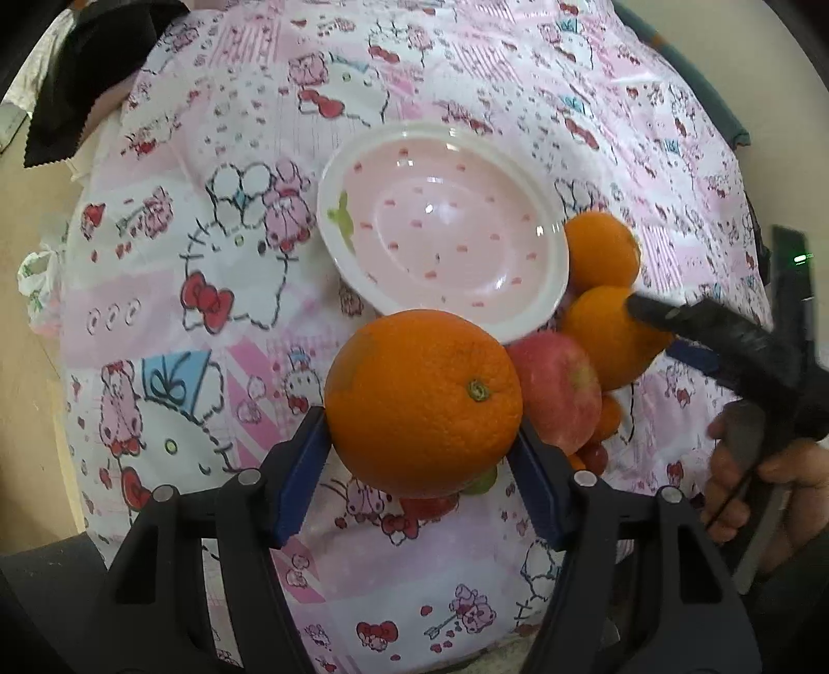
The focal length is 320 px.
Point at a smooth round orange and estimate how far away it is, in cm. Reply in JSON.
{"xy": [421, 392], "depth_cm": 8.3}
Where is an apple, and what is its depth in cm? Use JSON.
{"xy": [557, 375], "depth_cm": 16.4}
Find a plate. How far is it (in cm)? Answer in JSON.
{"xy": [427, 219], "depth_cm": 24.0}
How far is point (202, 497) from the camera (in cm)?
6.2
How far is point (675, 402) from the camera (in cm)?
26.0
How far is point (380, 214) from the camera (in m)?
0.227
